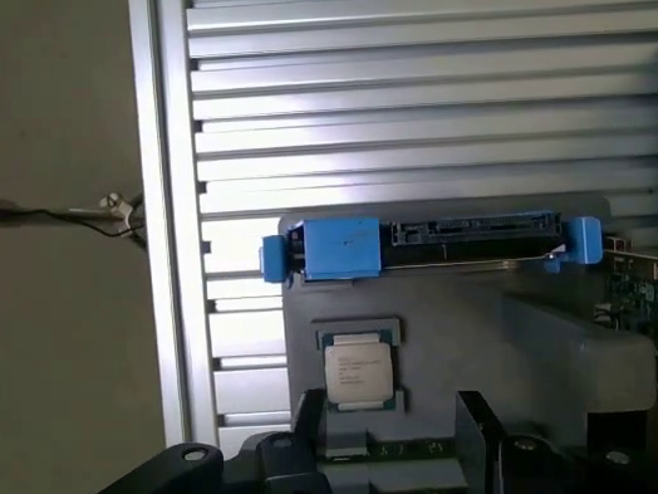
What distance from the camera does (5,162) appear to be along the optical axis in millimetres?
1157

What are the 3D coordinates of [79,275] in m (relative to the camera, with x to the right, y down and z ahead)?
(-0.569, 0.067, 1.150)

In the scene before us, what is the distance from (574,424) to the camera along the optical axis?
0.309m

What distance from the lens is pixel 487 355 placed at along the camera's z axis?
314 mm

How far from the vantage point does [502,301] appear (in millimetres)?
312

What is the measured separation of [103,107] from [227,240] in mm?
966

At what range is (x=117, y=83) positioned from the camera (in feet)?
3.708

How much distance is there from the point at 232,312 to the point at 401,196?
0.441 ft

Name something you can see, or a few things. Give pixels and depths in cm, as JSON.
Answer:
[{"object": "beige floor", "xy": [39, 334], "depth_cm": 116.4}]

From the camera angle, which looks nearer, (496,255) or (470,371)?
(496,255)

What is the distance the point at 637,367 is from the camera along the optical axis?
0.175m

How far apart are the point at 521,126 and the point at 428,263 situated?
191mm

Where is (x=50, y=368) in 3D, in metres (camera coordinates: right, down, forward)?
(-0.648, 0.285, 1.164)

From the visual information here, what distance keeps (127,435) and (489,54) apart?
3.824 feet

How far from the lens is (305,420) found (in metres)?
0.122

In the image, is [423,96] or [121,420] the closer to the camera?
[423,96]

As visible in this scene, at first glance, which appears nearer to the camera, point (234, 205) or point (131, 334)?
point (234, 205)

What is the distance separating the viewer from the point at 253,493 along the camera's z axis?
9.6 centimetres
